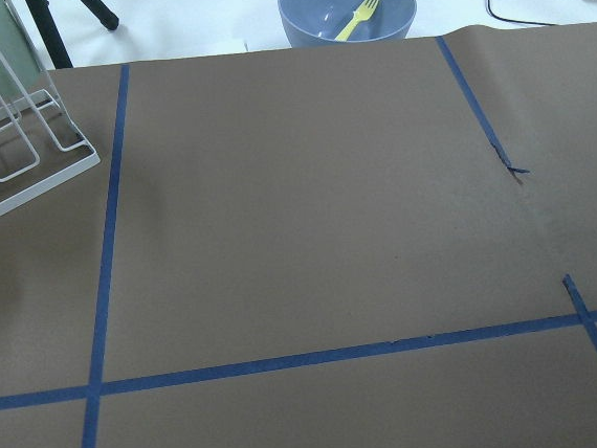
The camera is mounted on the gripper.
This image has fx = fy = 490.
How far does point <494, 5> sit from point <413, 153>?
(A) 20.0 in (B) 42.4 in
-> A
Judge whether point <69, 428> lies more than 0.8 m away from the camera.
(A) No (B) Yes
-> A
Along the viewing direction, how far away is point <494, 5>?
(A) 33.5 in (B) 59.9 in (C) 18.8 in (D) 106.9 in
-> A
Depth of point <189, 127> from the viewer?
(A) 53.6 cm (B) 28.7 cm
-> A
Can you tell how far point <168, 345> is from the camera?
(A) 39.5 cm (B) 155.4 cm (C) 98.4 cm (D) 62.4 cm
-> A
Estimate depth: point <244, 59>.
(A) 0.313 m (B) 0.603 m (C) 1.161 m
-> B
